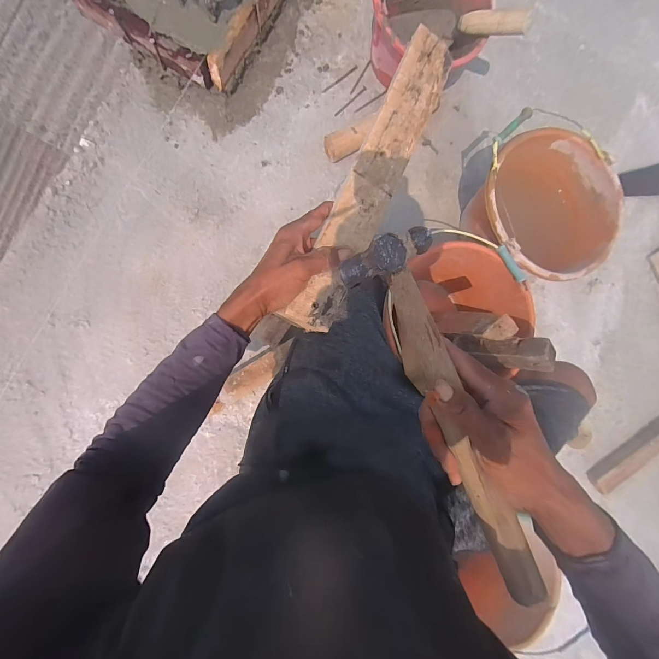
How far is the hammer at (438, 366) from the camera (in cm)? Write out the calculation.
Opposite edges: (395, 235), (517, 602)
Physical span across the line of sight ≈ 31.3 cm
Apparent span = √((517 - 395)² + (602 - 235)²) = 387 px
Focal length ≈ 330 px
Depth = focal length × physical span / apparent span = 330 × 31.3 / 387 = 26.7 cm
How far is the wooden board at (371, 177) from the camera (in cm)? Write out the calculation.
Opposite edges: (441, 38), (300, 328)
Physical span across the line of sight ≈ 36.9 cm
Apparent span = √((441 - 300)² + (328 - 38)²) = 322 px
Depth = focal length × physical span / apparent span = 330 × 36.9 / 322 = 37.8 cm
